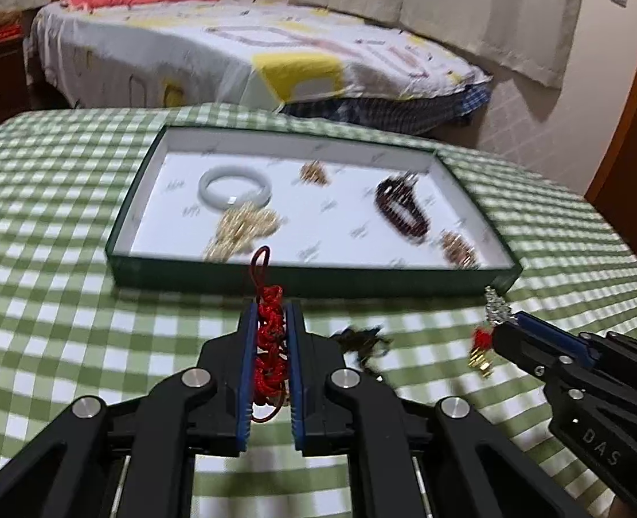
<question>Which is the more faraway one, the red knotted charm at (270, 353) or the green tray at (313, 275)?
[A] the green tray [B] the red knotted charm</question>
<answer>[A]</answer>
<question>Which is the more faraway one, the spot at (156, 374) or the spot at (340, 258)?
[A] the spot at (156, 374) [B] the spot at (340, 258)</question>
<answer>[B]</answer>
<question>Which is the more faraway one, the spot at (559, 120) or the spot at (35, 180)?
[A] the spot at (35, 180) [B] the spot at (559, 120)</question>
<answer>[B]</answer>
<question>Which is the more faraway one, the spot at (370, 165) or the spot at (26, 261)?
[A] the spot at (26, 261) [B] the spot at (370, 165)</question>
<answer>[B]</answer>
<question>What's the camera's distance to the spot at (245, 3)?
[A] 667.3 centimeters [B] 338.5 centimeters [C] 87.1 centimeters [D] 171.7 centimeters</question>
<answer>[D]</answer>
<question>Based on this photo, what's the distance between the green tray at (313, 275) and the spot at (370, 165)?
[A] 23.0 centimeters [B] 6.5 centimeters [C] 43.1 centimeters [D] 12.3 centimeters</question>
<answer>[A]</answer>
